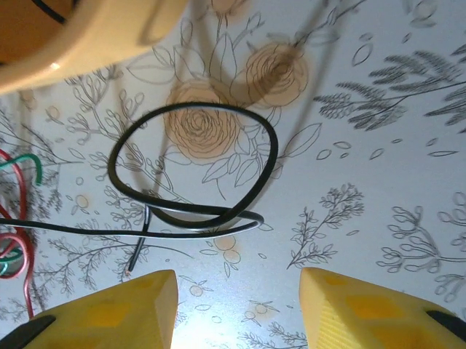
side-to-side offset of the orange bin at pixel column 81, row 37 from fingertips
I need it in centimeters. left by 3.9
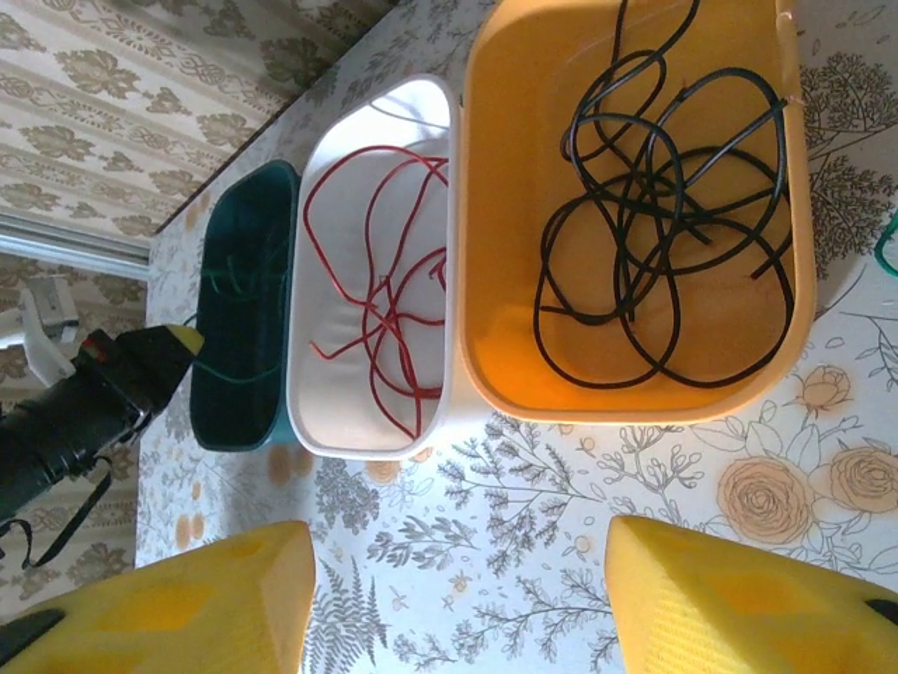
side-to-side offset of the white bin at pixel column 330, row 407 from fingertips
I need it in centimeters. left by 9.0
